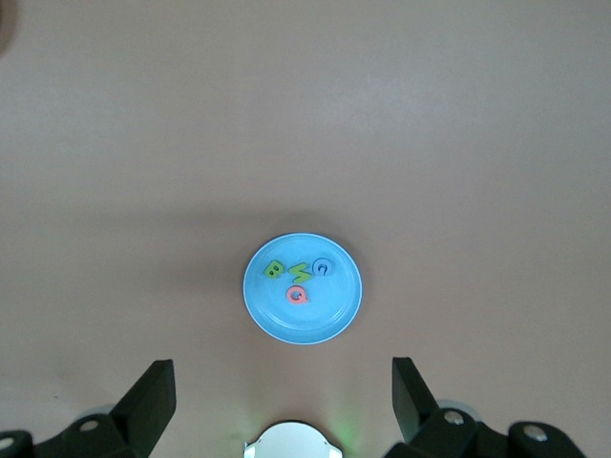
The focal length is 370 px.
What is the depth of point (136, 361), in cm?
68.1
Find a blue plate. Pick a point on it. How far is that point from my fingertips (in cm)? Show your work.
Where the fingertips would meet: at (283, 365), depth ≈ 16.4 cm
Blue plate: at (302, 279), depth ≈ 62.5 cm
Forward = object depth - fingertip depth = 62.5 - 16.4 = 46.1 cm
Right of the fingertips ≈ 0.2 cm
Down from the fingertips ≈ 2.2 cm
Distance = √(forward² + right² + down²) = √(46.1² + 0.2² + 2.2²) = 46.2 cm
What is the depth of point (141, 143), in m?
0.599
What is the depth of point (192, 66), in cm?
57.0
